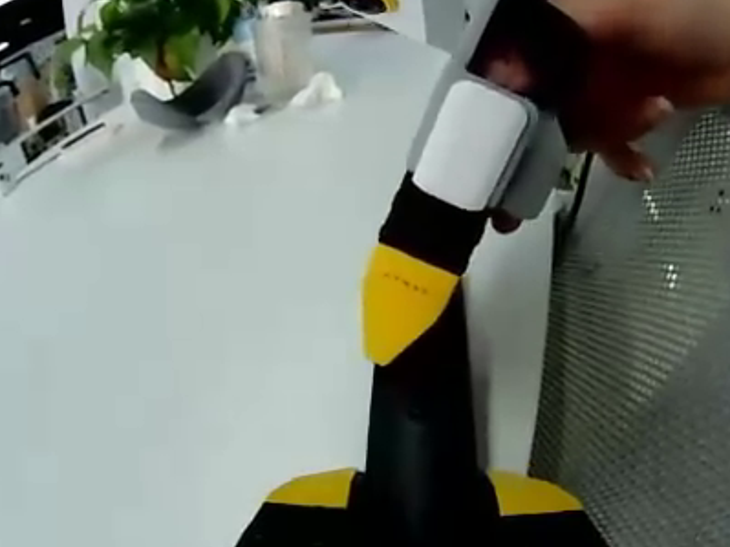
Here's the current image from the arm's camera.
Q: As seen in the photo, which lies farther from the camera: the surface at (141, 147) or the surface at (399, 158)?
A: The surface at (141, 147).
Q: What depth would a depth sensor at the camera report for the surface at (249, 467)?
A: 5.2 inches.
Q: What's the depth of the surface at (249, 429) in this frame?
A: 5.7 inches.
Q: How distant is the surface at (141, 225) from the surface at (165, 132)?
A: 11.4 inches.
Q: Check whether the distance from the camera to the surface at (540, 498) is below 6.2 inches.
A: Yes.
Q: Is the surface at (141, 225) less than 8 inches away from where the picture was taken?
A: No.
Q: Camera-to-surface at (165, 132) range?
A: 19.6 inches.
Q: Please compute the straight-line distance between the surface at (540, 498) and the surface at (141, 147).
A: 23.1 inches.
